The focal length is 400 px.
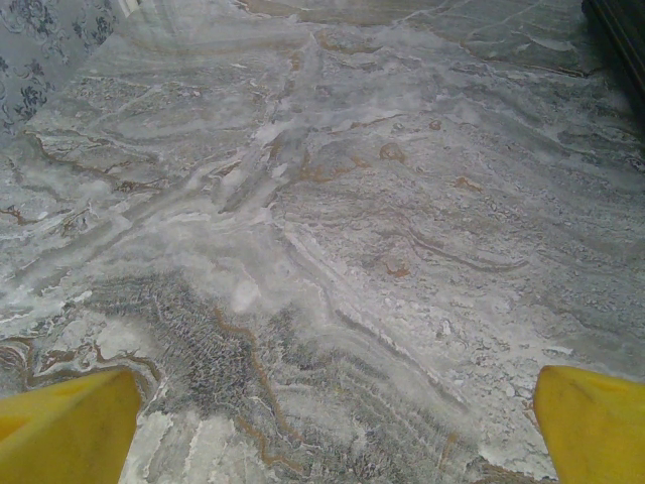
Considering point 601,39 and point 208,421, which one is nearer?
point 208,421

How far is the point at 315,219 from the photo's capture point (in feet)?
0.62

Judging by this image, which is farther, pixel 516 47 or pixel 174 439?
pixel 516 47

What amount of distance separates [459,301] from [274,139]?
5.36 inches

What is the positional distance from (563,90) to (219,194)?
212 mm

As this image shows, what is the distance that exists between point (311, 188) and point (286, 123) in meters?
0.06

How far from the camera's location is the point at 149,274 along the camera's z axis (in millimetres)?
178

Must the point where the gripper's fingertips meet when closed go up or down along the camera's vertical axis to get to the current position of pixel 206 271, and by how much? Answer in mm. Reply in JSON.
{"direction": "up", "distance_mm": 22}

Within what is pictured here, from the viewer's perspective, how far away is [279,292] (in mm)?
168

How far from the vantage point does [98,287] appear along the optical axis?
17.6 centimetres

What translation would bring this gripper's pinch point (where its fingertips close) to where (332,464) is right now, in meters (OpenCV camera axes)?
(0.000, 0.038, 0.036)

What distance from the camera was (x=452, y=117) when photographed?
0.749 ft

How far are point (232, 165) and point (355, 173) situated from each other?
68 millimetres

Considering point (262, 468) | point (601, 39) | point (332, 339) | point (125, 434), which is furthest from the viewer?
point (601, 39)

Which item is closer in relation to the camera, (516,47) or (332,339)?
(332,339)

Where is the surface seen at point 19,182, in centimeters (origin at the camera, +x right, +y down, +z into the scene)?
(-17.4, -3.4, 22.1)

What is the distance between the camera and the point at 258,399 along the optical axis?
0.14m

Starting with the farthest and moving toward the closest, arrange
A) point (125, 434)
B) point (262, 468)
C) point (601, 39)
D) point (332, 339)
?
1. point (601, 39)
2. point (332, 339)
3. point (262, 468)
4. point (125, 434)

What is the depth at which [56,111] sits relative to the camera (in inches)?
10.25

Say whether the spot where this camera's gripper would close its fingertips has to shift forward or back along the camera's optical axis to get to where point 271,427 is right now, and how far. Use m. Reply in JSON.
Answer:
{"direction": "forward", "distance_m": 0.044}

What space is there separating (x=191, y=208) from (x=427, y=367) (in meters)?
0.14

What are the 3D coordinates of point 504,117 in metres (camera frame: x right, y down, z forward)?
(0.101, -0.072, 0.225)

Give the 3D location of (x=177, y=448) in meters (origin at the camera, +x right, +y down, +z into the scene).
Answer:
(-0.051, 0.071, 0.135)

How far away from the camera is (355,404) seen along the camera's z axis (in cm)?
13.9

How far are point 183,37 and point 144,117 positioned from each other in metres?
0.10

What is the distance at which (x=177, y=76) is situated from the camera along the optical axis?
0.902 feet

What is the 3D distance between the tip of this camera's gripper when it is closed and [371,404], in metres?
0.05
